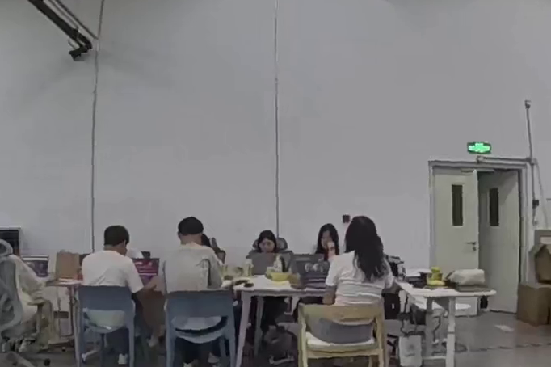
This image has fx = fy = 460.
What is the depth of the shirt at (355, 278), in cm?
297.2
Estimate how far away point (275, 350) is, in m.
4.432
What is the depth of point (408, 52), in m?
5.937
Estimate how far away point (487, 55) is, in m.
5.920
